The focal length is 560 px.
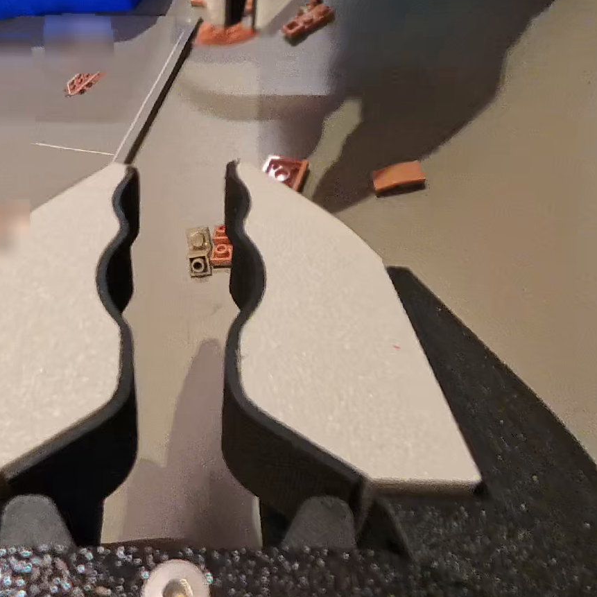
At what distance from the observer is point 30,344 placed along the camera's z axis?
0.074 m

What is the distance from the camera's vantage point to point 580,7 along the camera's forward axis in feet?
0.760

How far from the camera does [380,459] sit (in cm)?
7.1

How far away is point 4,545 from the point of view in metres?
0.055

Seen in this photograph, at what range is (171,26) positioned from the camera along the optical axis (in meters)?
0.261

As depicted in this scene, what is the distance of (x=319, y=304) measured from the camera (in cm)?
9.0

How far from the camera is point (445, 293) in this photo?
189 mm

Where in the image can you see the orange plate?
(228, 32)

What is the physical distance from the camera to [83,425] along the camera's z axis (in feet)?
0.219
